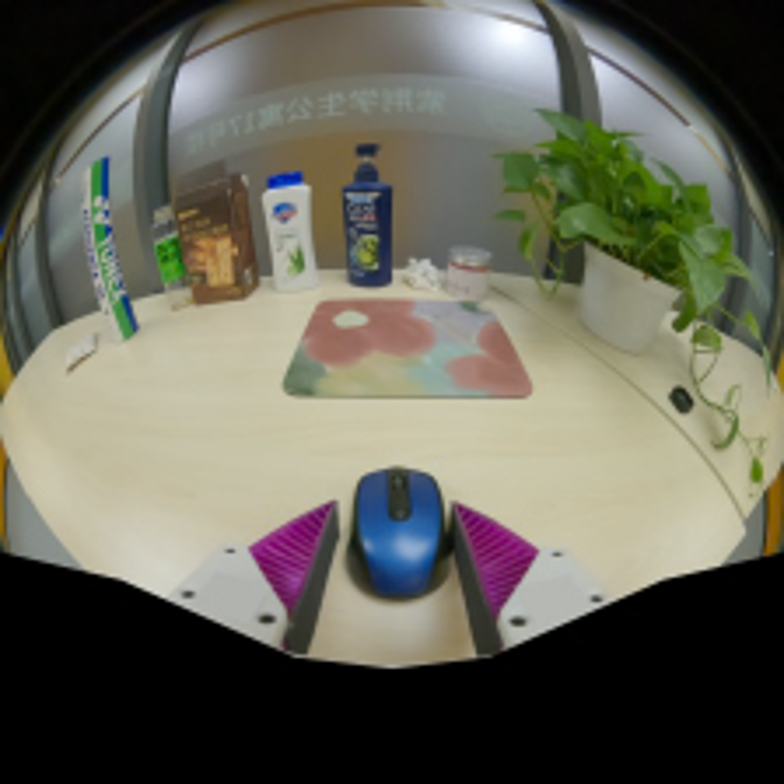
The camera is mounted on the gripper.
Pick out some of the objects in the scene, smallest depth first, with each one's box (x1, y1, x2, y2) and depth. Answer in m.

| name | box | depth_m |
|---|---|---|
| small white object | [497, 550, 609, 648] | 0.069 |
| small white object | [168, 546, 287, 648] | 0.070 |
| small white object | [581, 245, 679, 354] | 0.320 |
| floral mouse pad | [284, 301, 532, 399] | 0.346 |
| white bottle | [262, 172, 318, 290] | 0.370 |
| brown box | [175, 175, 259, 304] | 0.375 |
| dark blue pump bottle | [343, 144, 392, 287] | 0.380 |
| small white object | [332, 312, 371, 329] | 0.393 |
| glass jar | [444, 245, 494, 301] | 0.420 |
| green clear bottle | [150, 206, 192, 312] | 0.421 |
| small white object | [402, 259, 441, 290] | 0.468 |

